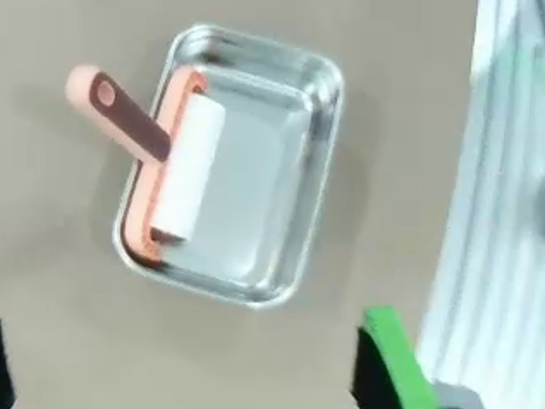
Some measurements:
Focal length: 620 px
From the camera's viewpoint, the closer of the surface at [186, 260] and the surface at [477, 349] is the surface at [186, 260].
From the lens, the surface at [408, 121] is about 0.51 m away.
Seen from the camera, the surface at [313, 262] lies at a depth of 0.48 m.
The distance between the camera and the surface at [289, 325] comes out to 0.46 m.
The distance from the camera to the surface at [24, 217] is 0.44 m.
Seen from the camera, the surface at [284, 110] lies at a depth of 0.49 m.
